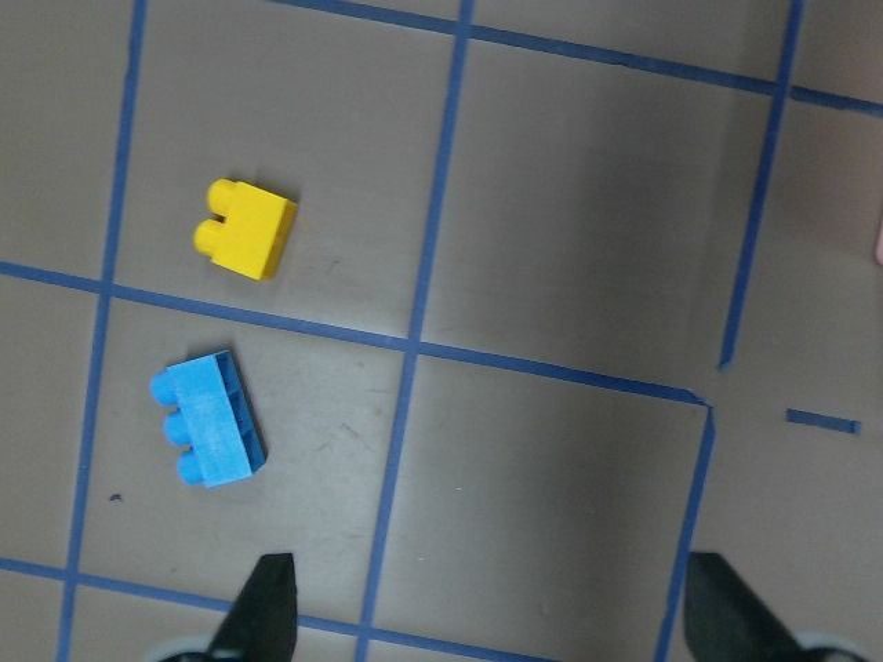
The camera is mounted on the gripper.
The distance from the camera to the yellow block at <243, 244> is 456 mm.
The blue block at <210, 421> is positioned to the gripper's left.
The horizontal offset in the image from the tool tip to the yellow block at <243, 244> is 159 mm left.
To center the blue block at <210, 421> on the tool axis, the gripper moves 185 mm left and 40 mm down.
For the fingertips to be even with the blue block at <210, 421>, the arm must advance 299 mm.
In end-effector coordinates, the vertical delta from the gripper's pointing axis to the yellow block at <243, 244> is 87 mm up.
